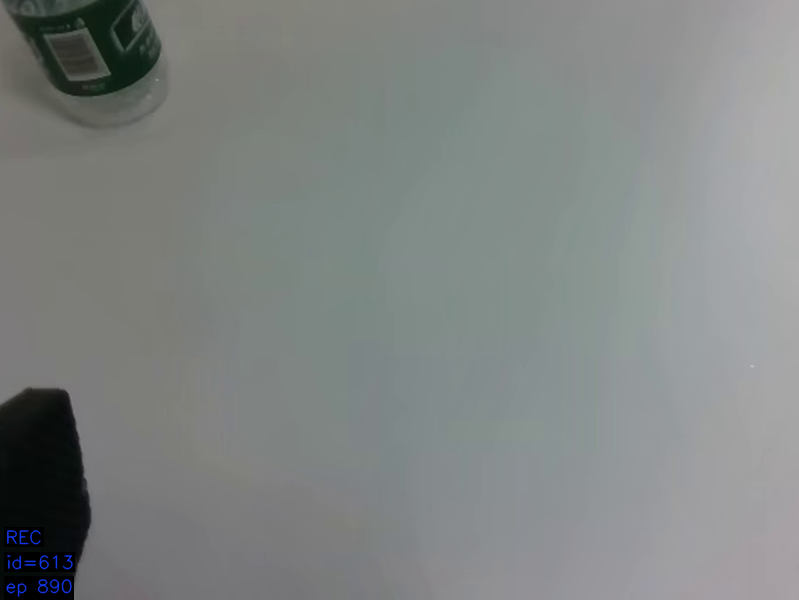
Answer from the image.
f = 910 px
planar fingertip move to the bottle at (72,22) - left by 166 mm and up by 7 mm
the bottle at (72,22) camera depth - 405 mm
